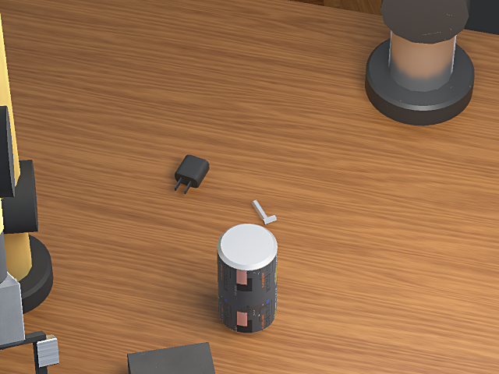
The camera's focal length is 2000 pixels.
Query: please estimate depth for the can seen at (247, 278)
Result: approximately 7.1 feet
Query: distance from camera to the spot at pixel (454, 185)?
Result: approximately 7.9 feet
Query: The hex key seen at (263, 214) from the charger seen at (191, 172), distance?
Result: approximately 0.3 feet
